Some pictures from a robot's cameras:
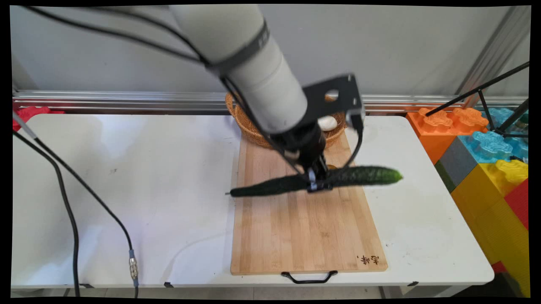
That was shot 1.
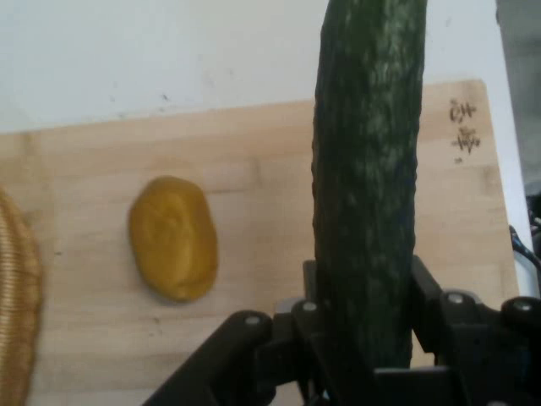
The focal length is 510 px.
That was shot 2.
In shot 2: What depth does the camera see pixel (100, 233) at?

404 millimetres.

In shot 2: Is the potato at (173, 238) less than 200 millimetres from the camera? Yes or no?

No.

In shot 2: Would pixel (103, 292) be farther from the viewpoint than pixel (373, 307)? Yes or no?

Yes.

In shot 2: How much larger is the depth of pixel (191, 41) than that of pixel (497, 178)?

57 millimetres.

